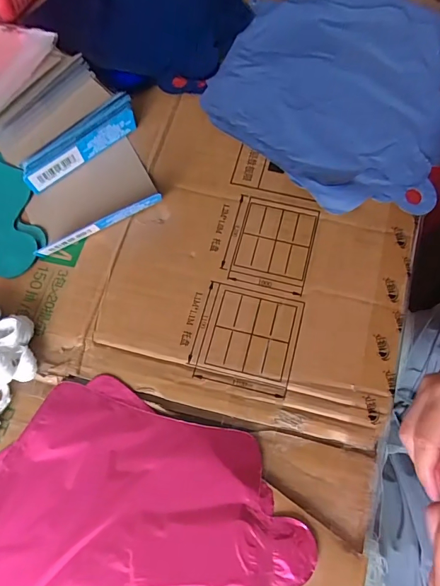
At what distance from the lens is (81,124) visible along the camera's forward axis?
15.12 inches

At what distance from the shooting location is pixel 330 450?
0.286 meters

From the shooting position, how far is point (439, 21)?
45.5 cm

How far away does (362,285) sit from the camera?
0.335 meters

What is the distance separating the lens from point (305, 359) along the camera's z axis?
31.1 centimetres

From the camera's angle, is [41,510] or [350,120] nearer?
[41,510]

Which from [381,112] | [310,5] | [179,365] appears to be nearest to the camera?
[179,365]

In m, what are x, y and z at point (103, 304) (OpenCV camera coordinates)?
(-0.095, 0.012, 0.339)

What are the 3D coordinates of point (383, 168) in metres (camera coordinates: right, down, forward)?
(0.156, -0.115, 0.378)

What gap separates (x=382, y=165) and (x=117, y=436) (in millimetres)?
336

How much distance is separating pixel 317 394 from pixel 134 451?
0.144 m

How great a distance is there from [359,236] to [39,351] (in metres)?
0.288

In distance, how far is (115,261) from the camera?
0.353 metres

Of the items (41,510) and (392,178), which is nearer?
(41,510)

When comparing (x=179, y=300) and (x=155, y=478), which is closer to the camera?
(x=155, y=478)

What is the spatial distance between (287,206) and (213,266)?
8.9 cm

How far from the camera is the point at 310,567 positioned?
24.8 centimetres

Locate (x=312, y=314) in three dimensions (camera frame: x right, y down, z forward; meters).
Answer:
(0.078, 0.020, 0.327)

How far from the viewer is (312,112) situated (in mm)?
412

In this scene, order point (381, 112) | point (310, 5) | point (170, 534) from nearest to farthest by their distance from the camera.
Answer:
point (170, 534)
point (381, 112)
point (310, 5)

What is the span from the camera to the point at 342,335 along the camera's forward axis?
31.9 centimetres

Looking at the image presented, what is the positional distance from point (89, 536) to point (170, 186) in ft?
0.960

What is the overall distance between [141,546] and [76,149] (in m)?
0.330
